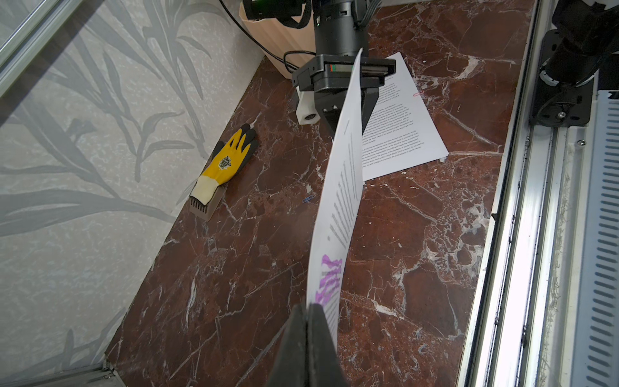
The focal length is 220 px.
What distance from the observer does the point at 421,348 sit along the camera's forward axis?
1.088ft

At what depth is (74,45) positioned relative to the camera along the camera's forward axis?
0.420 m

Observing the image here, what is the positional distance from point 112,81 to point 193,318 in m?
0.526

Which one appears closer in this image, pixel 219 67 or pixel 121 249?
pixel 121 249

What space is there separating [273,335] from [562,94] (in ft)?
2.149

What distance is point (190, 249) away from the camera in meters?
0.575

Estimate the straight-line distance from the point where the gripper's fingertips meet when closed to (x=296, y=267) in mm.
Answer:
368

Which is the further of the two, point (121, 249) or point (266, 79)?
point (266, 79)

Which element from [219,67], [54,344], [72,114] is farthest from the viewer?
[219,67]

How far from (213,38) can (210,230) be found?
0.524 m

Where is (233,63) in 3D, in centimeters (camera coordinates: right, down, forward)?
(-24.4, -39.7, 71.3)

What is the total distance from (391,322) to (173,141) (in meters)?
0.665

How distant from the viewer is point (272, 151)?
0.591 metres

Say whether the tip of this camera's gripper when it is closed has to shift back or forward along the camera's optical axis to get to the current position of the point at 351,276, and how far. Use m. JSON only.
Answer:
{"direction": "forward", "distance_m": 0.308}

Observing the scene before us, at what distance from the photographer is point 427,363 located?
323mm

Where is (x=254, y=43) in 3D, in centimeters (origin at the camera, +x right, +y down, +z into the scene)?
(-19.0, -48.8, 76.1)

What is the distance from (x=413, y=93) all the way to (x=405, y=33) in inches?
7.64

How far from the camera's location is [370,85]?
0.226 metres

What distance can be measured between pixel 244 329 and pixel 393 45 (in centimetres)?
72.6

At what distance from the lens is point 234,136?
2.074ft

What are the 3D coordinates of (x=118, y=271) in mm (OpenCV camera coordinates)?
(-492, 191, 561)

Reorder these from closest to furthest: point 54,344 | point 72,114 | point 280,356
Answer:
point 280,356, point 72,114, point 54,344

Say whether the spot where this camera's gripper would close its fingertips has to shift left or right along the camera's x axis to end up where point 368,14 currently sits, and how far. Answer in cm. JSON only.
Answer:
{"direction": "right", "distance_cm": 5.9}

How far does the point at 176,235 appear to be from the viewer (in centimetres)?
61.2

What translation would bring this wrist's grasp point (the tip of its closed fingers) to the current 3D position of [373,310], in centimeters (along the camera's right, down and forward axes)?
(11.2, 13.8, 27.7)

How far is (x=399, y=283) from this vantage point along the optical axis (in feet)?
1.220

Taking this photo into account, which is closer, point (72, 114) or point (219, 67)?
point (72, 114)
